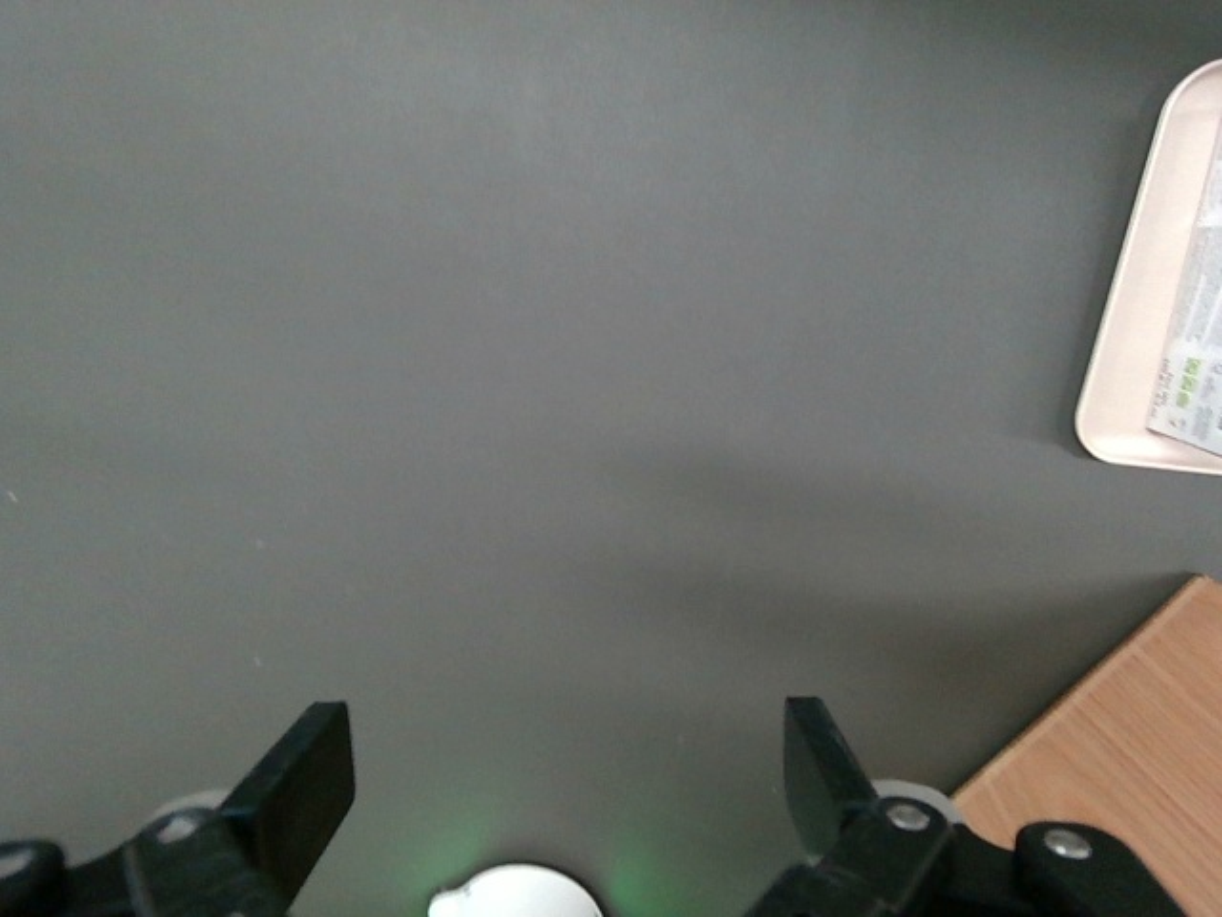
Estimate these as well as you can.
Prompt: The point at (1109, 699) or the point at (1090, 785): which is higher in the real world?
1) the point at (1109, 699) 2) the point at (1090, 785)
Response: 2)

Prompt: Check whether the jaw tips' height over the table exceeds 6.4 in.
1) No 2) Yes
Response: 2)

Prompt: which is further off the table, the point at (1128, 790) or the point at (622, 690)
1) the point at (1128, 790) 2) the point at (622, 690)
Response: 1)

